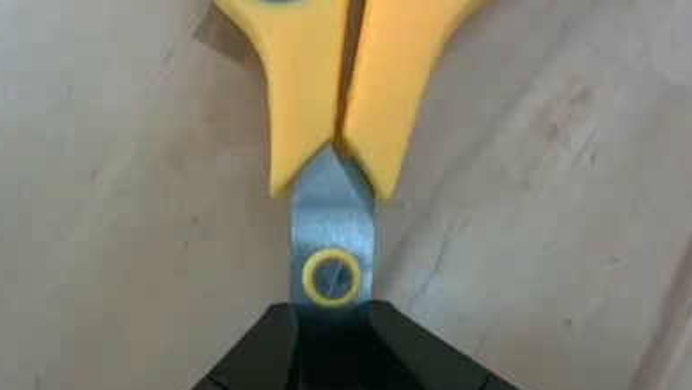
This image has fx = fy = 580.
Q: What's the depth of the yellow-handled scissors seen at 362,7 in this frame? Round it. Write numbers in words.
A: Four inches.
Q: Please report the distance between the lens and the spot at 568,319. Round it. Write numbers in words.
A: Five inches.
Q: How far away from the viewer does the spot at 689,341 sit? Round it. Write numbers in words.
A: Five inches.
Q: Which object lies further away from the lens, the spot at 141,241 or the spot at 597,22?
A: The spot at 597,22.
Q: Depth reading at the spot at 426,126? Round it. Write numbers in words.
A: Five inches.
Q: Report the depth value at the spot at 284,227. Round it. Write numbers in words.
A: Four inches.
